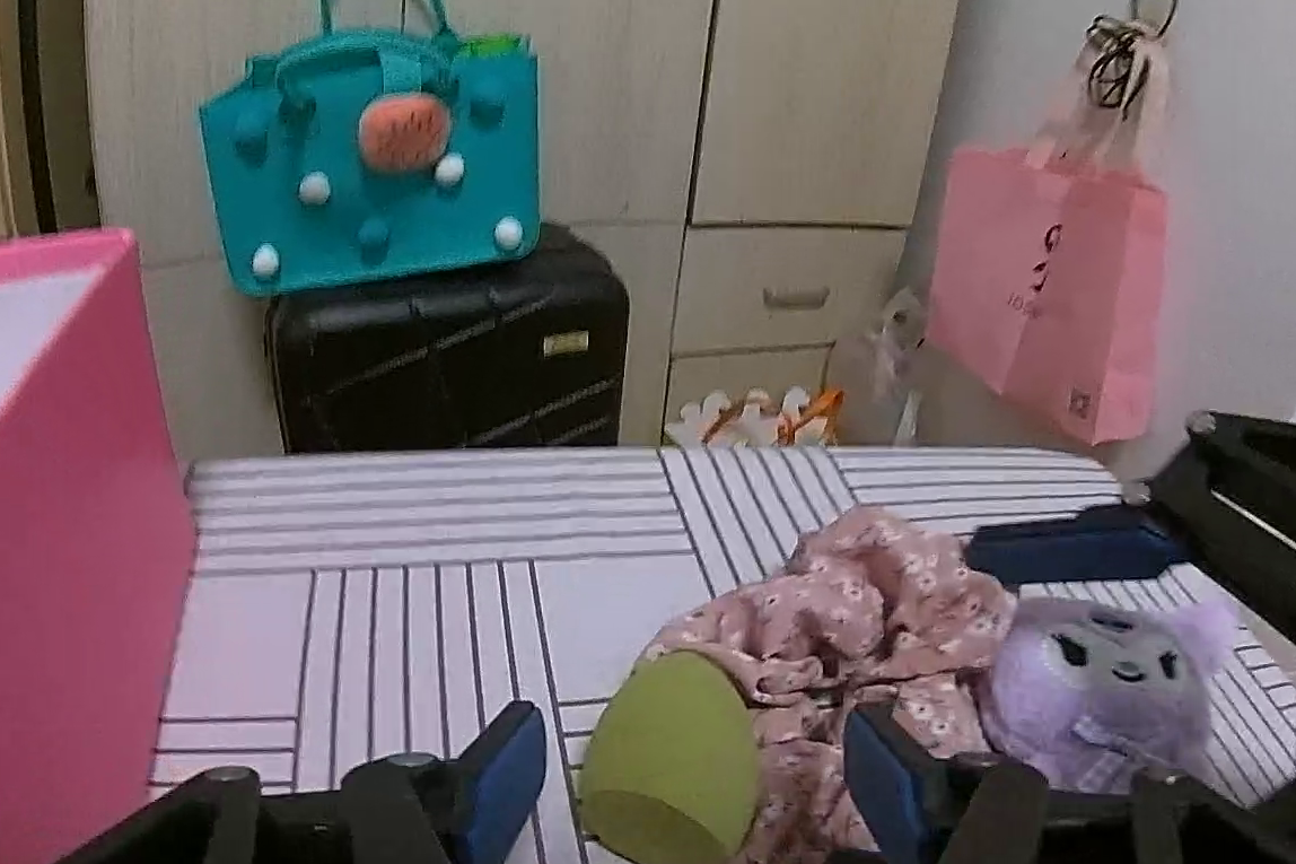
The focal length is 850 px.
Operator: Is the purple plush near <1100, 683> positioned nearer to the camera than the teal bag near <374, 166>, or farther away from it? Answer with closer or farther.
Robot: closer
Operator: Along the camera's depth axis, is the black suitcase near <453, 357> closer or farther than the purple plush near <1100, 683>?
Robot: farther
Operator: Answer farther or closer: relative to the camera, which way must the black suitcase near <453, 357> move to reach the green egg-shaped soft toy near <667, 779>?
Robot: closer
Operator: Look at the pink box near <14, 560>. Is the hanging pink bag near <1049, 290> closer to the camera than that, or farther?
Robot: farther
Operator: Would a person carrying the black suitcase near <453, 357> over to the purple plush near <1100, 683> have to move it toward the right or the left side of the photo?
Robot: right
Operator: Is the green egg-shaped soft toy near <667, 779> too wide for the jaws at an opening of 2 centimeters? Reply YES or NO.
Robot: YES
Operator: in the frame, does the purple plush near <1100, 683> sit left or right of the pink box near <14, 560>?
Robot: right
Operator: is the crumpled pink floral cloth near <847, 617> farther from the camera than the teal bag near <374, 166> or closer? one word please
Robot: closer
